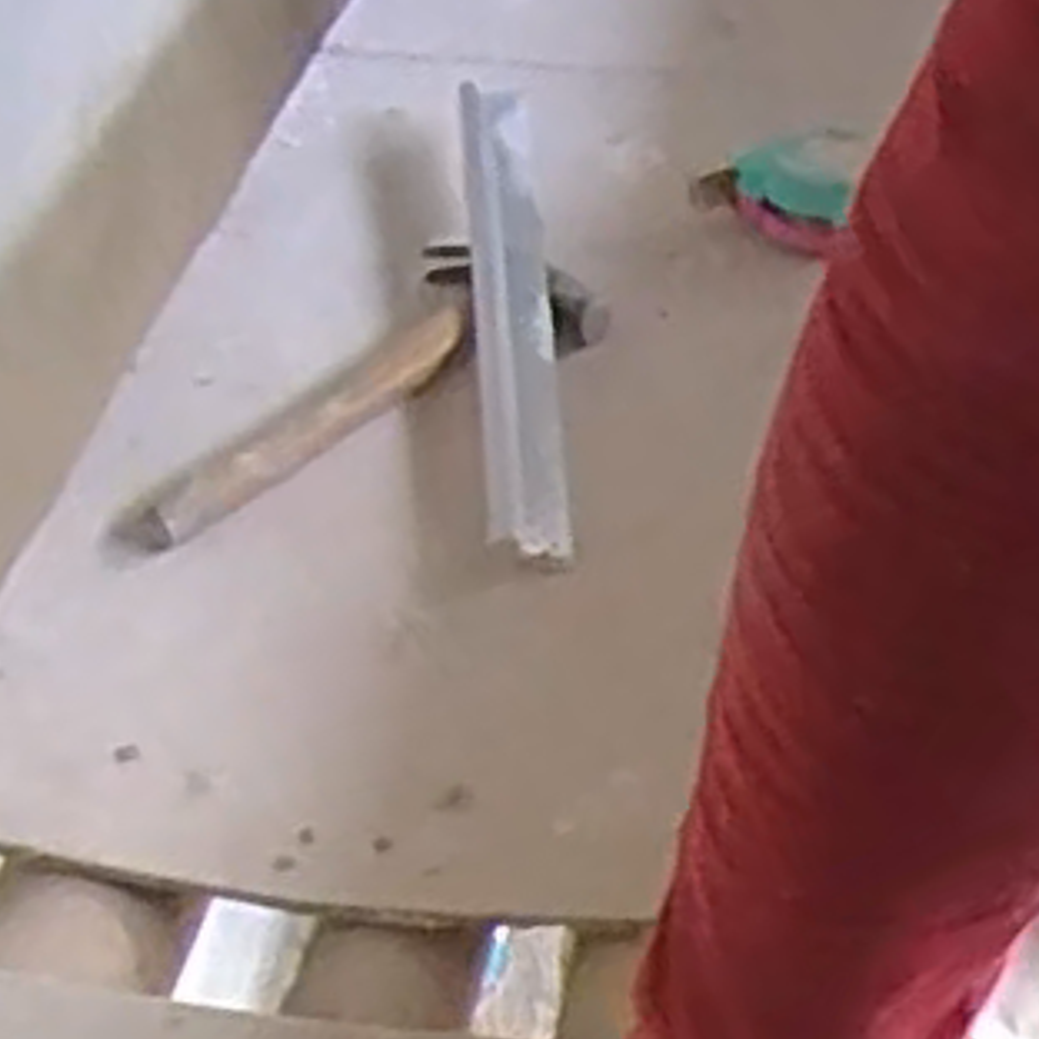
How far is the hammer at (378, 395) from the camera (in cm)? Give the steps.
Edges: (111, 530), (591, 296)
Actual size across the line of sight ≈ 25.5 cm
Size in pixels = √((591 − 111)² + (530 − 296)²) = 534 px
Focal length ≈ 1880 px
Distance from the camera = focal length × actual size / size in pixels = 1880 × 25.5 / 534 = 89.8 cm
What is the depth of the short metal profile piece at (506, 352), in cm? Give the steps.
Edges: (497, 92), (533, 564)
Actual size across the line of sight ≈ 24.3 cm
Size in pixels = √((533 − 497)² + (564 − 92)²) = 473 px
Distance from the camera = focal length × actual size / size in pixels = 1880 × 24.3 / 473 = 96.6 cm
